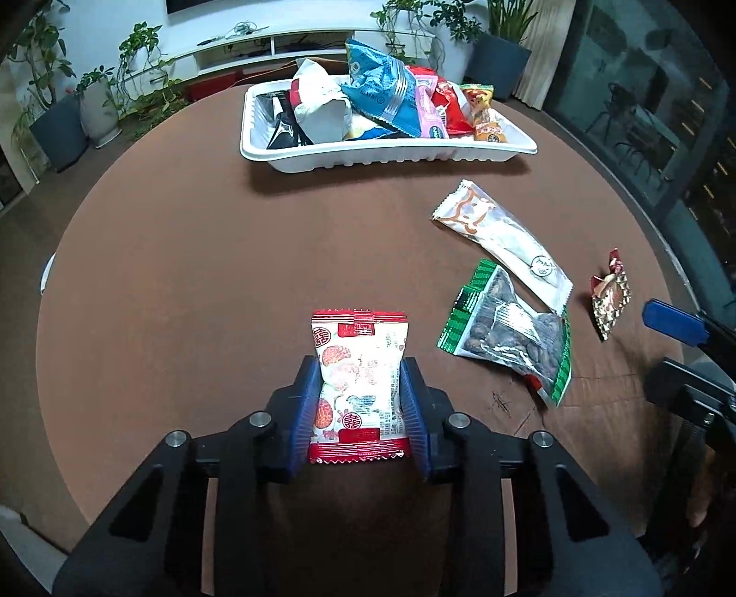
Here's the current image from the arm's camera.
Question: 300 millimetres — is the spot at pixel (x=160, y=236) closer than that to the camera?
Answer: Yep

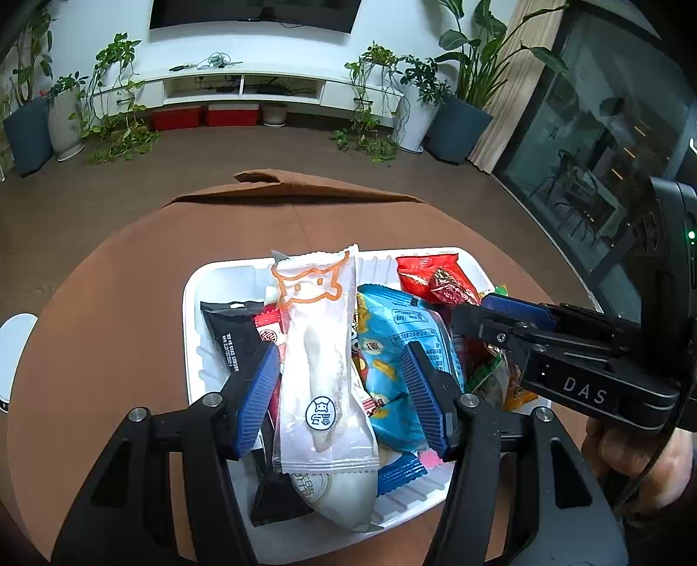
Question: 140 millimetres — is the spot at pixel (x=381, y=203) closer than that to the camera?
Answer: Nope

